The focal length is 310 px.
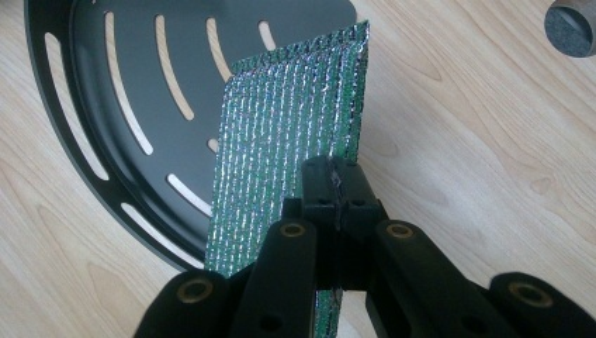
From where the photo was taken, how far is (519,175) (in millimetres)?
221

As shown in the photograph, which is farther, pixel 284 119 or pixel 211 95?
pixel 211 95

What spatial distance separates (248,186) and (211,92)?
0.10m

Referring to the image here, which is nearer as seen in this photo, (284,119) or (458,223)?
(284,119)

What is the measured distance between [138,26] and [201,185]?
0.437ft

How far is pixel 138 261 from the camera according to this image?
22.6cm

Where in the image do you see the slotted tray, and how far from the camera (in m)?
(132,90), 0.232 m

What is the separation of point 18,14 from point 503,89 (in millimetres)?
377

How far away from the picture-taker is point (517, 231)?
218mm

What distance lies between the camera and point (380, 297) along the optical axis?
0.07 meters

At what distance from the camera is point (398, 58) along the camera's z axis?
8.99 inches

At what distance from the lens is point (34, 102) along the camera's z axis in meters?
0.23

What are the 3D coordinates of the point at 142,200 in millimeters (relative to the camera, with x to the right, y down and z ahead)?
(-114, 23, 226)

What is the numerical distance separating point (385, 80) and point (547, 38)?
0.12m

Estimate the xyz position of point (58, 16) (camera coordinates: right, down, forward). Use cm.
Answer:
(-17.7, -11.4, 22.5)

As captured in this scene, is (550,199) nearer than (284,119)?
No

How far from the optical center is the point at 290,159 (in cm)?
14.7

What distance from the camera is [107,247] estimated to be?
22.7cm
